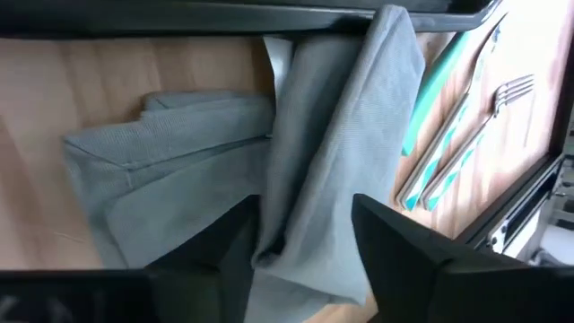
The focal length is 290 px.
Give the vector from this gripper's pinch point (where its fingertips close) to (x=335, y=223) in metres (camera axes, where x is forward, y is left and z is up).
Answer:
(0.015, -0.011, -0.007)

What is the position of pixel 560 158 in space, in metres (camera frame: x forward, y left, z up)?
(0.516, -0.489, 0.008)

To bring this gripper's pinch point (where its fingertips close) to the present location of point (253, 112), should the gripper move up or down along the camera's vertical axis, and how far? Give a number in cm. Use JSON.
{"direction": "up", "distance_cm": 3.9}

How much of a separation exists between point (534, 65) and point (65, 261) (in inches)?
20.79

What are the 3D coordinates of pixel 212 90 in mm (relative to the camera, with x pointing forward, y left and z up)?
(111, 28, 28)

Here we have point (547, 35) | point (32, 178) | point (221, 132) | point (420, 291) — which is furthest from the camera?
point (547, 35)

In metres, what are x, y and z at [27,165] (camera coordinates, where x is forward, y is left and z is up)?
(0.085, 0.076, -0.001)

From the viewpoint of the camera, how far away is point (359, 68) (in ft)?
0.389

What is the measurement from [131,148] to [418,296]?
0.305 ft

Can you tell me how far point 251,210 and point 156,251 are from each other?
0.041 meters

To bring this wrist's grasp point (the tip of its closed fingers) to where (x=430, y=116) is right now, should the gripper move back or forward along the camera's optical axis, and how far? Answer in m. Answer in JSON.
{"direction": "forward", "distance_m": 0.128}

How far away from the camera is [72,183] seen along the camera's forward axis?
90 millimetres

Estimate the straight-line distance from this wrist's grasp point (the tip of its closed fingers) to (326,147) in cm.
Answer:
2.5

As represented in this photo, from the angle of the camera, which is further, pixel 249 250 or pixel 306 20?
pixel 306 20

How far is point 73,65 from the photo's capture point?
0.279 ft

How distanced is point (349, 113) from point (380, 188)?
50 millimetres

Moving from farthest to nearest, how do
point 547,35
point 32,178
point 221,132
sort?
1. point 547,35
2. point 221,132
3. point 32,178

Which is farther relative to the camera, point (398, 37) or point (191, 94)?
point (398, 37)

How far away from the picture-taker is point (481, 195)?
36.1 cm

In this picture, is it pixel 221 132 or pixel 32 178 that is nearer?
pixel 32 178

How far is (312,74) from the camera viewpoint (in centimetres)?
11.8

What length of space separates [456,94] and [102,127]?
276 millimetres

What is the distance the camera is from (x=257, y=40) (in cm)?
11.9

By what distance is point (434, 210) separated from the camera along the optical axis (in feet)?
0.914

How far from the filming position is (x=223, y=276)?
6.0 cm

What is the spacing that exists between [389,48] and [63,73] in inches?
4.75

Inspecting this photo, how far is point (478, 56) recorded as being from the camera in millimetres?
273
